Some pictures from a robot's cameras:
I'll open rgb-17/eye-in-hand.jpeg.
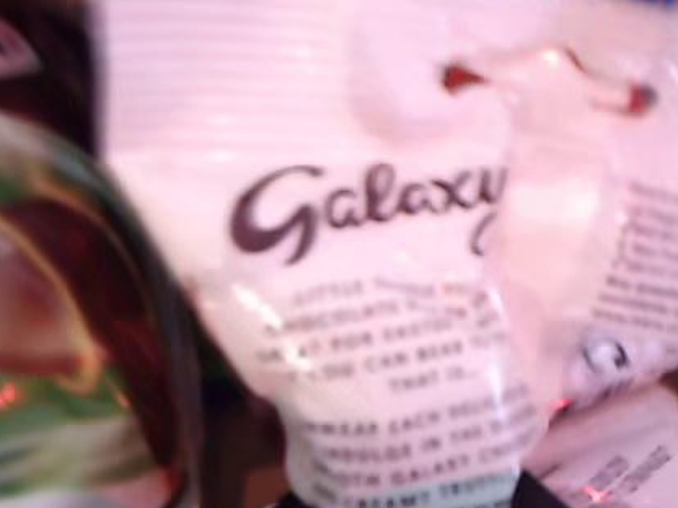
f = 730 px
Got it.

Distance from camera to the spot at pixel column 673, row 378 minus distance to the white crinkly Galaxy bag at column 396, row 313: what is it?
0.094m
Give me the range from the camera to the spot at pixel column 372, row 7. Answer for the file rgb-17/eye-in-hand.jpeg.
0.104m
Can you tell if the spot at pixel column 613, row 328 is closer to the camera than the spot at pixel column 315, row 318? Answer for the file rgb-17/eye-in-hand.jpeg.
No
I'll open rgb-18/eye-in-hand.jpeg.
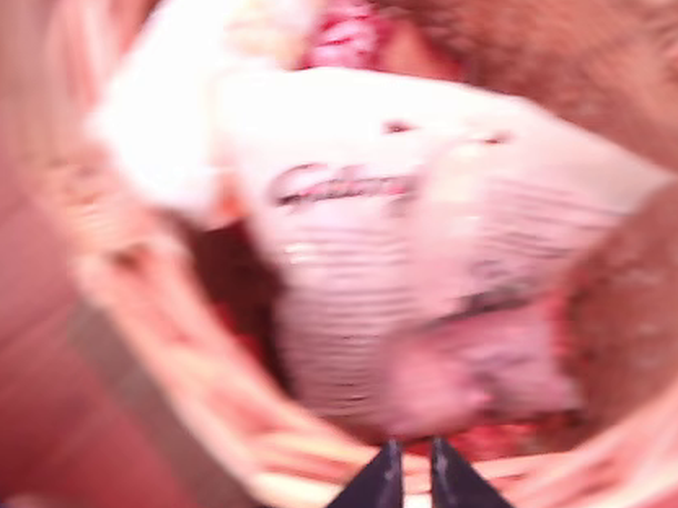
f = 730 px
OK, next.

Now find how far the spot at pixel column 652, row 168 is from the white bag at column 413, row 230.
0.072m
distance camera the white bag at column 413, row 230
0.207m
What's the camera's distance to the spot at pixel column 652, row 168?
0.210m
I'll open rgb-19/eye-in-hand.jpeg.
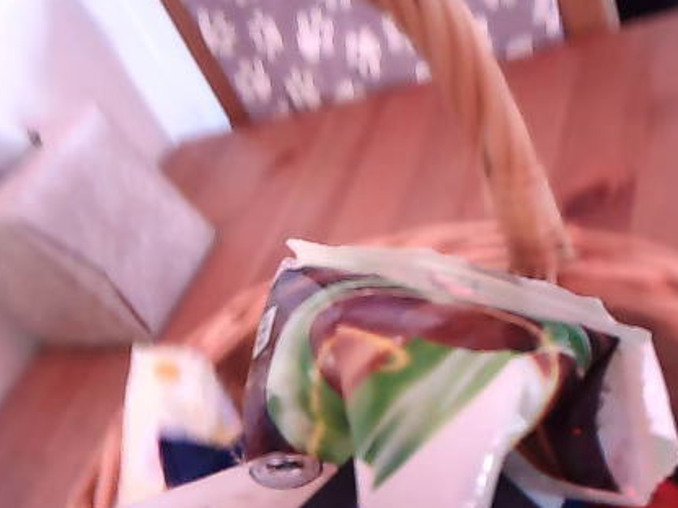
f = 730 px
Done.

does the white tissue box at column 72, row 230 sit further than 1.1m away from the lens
No
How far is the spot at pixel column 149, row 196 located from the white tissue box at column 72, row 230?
0.061m
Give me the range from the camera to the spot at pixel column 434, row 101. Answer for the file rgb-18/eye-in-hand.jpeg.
0.202m
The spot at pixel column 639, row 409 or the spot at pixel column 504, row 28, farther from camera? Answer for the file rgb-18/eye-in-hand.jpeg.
The spot at pixel column 504, row 28
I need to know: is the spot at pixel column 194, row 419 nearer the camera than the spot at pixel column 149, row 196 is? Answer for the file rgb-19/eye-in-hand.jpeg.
Yes
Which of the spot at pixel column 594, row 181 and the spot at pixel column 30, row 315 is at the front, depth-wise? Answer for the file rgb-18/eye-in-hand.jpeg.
The spot at pixel column 594, row 181
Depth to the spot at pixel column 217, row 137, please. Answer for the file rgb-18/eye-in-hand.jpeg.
0.198m
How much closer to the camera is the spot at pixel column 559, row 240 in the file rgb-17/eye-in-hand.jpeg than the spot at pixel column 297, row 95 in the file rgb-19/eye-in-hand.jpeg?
0.507m
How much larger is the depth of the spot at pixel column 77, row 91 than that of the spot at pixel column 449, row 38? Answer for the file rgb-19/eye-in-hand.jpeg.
0.478m
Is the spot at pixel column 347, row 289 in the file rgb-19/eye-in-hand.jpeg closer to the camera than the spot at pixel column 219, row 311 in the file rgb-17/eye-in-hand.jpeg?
No
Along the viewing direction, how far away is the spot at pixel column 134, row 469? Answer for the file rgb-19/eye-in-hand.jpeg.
0.206m
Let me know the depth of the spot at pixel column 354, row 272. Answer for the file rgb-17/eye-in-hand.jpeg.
0.090m
